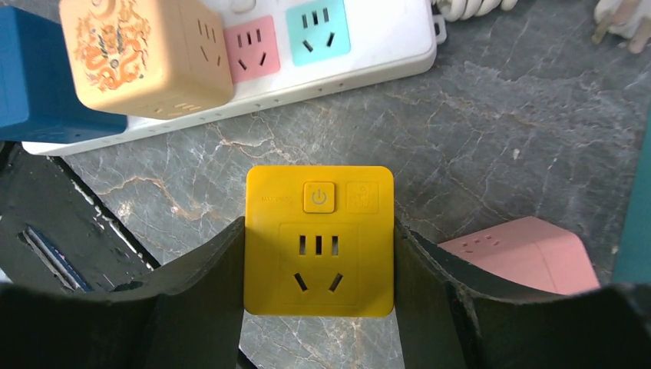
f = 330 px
Query: To make space for a caption beside the blue cube at column 44, row 114, away from the white power strip, should the image be padded on the right or left edge?
[A] right
[B] left
Result: B
Query: Suppose the blue cube at column 44, row 114 gets bumped leftward in the photo. Does that move it toward the centre?
[A] yes
[B] no
Result: B
